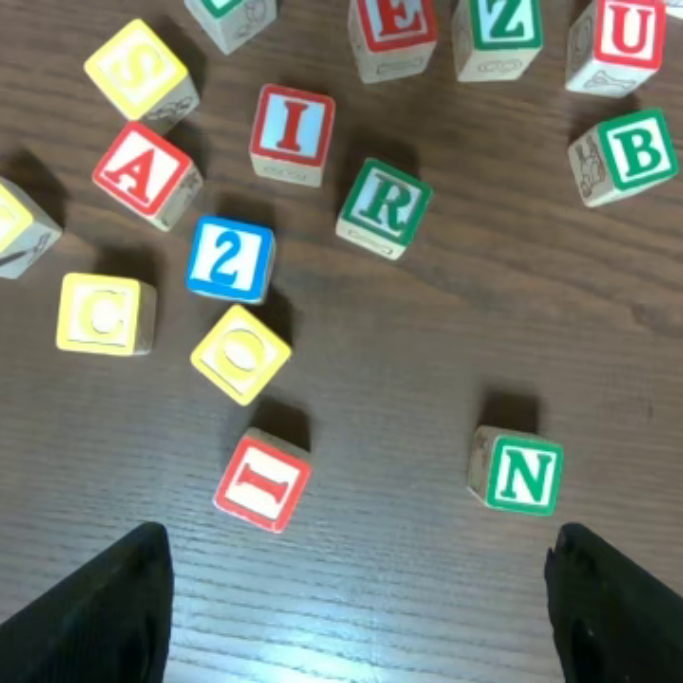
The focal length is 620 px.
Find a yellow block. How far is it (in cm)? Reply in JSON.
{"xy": [133, 67], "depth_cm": 24.0}
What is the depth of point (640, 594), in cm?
7.0
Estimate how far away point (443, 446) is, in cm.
27.9
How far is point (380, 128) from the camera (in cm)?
27.8
